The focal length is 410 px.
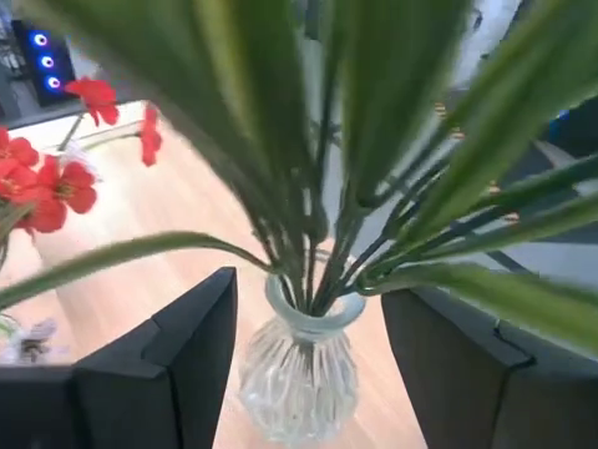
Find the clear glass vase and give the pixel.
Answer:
(302, 367)

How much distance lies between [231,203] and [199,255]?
6.0 cm

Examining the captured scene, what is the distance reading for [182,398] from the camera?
0.211 ft

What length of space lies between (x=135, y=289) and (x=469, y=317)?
0.23 metres

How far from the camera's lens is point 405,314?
0.09 metres

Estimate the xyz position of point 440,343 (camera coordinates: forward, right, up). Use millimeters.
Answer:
(79, 27, -23)

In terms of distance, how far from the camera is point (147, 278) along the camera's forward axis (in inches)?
10.43

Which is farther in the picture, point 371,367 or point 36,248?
point 36,248

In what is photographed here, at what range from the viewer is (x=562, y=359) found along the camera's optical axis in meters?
0.07

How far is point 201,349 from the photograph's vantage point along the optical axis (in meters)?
0.07

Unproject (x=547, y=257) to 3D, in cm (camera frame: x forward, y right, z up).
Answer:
(192.6, 113.8, -15.2)

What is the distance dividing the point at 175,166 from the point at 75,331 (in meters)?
0.17

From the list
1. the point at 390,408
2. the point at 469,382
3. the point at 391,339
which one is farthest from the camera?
the point at 390,408

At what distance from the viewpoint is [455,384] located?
0.07 meters

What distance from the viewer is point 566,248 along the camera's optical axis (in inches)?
78.14

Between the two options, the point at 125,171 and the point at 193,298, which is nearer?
the point at 193,298

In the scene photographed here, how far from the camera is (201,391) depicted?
75mm

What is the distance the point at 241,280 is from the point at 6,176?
0.498 feet
